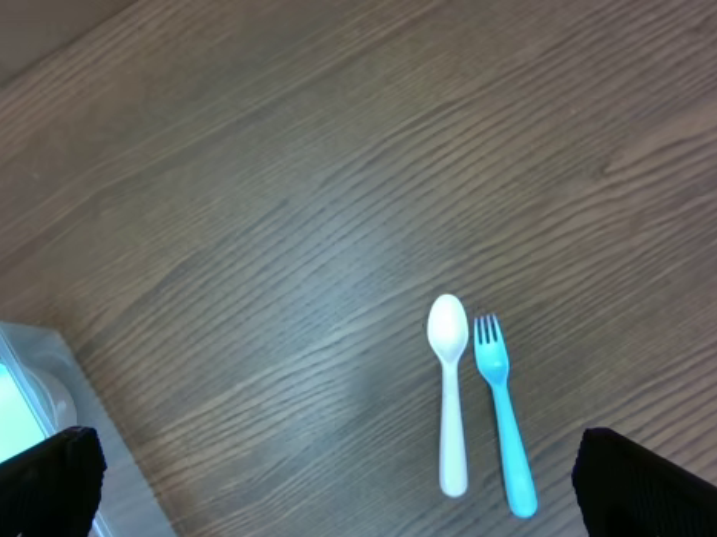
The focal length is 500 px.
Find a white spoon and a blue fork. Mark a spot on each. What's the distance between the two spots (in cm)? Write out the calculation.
White spoon: pixel (449, 321), depth: about 40.4 cm
Blue fork: pixel (490, 344), depth: about 40.2 cm
Difference across the image: about 3.8 cm
Depth difference = 40.4 - 40.2 = 0.2 cm
Total distance = sqrt(difference across the image^2 + depth difference^2) = sqrt(3.8^2 + 0.2^2) = 3.8 cm
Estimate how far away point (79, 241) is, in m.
0.462
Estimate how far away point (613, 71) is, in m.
0.428
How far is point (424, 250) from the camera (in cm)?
42.7
